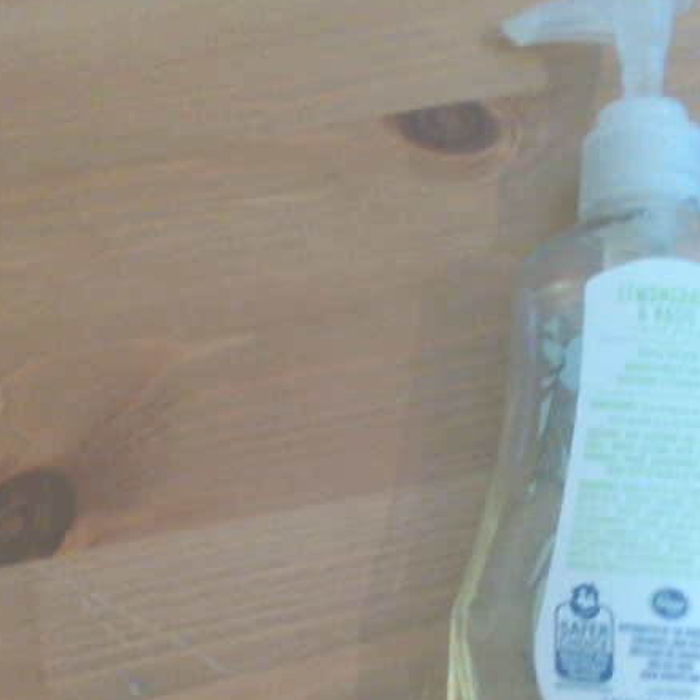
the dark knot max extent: 2.4 centimeters
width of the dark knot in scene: 1.3 centimeters
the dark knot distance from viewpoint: 24.2 centimeters
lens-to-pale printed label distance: 17.6 centimeters
